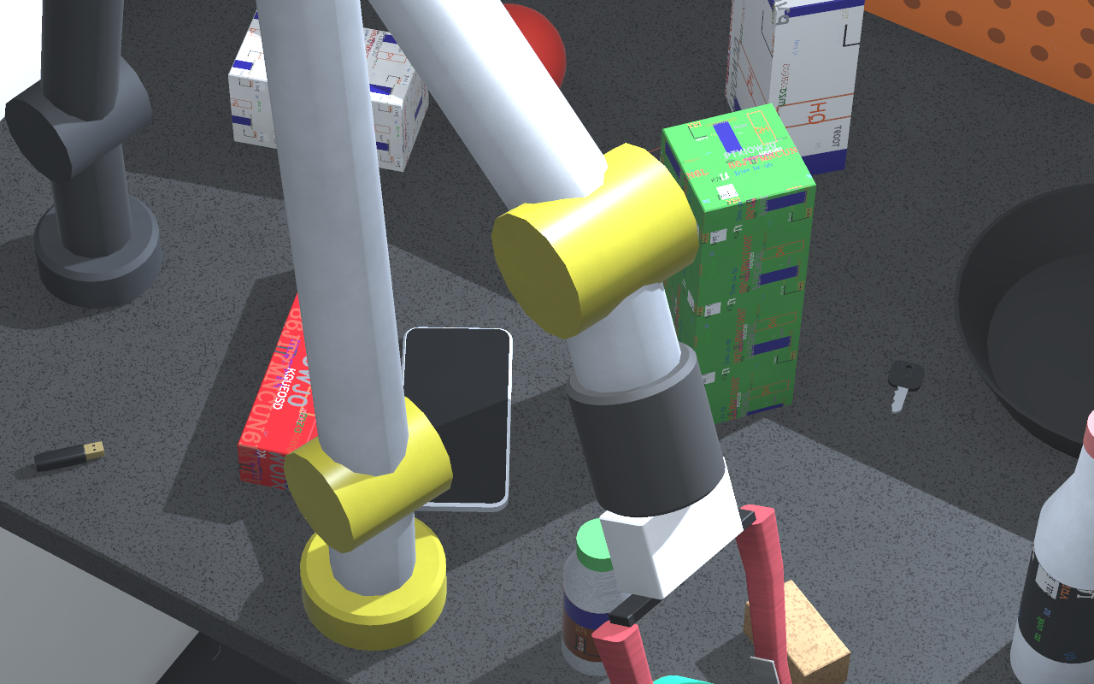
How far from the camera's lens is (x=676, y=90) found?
2.249 meters

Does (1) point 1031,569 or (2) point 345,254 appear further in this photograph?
(1) point 1031,569

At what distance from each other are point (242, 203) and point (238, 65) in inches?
3.79

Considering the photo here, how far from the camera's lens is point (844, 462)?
2028 mm

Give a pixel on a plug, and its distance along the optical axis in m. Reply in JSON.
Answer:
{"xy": [67, 456], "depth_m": 2.011}

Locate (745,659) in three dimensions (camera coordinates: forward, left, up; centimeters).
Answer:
(192.6, -12.3, -19.6)

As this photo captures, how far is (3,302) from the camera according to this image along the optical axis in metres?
2.110

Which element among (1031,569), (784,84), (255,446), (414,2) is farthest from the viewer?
(784,84)

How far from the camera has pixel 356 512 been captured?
5.971 feet

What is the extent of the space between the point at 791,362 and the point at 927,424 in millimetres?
104

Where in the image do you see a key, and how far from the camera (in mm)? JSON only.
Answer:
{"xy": [904, 381], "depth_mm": 2069}

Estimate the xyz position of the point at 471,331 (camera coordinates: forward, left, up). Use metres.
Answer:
(2.087, 0.051, 0.007)

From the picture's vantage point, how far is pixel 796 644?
1895 millimetres

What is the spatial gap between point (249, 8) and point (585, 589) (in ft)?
2.101

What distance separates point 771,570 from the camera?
5.364ft

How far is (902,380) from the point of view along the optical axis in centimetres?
206.9

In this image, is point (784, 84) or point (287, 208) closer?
point (287, 208)

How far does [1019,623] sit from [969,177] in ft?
1.366

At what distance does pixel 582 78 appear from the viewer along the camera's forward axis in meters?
2.256
